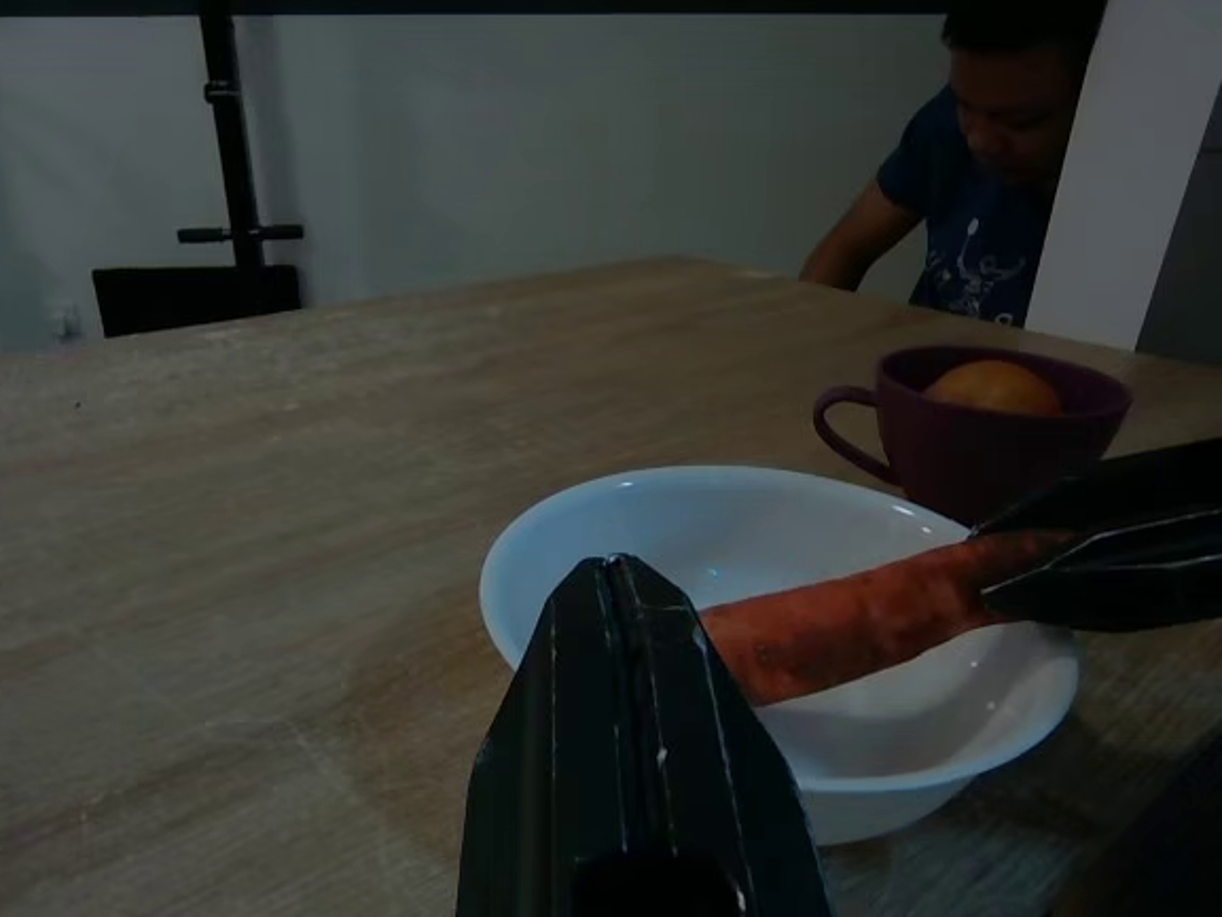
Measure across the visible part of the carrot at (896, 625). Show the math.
Physical size ≈ 2.5 cm
Edges: (881, 567), (906, 661)
Size in pixels = √((906 - 881)² + (661 - 567)²) = 97 px
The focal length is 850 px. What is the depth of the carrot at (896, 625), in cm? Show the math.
Depth = focal length · physical size / size in pixels = 850 · 2.5 / 97 = 21.9 cm
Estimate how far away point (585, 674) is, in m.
0.079
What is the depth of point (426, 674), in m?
0.277
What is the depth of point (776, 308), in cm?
74.2
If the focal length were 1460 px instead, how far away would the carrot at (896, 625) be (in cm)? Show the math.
Depth = focal length · physical size / size in pixels = 1460 · 2.5 / 97 = 37.6 cm
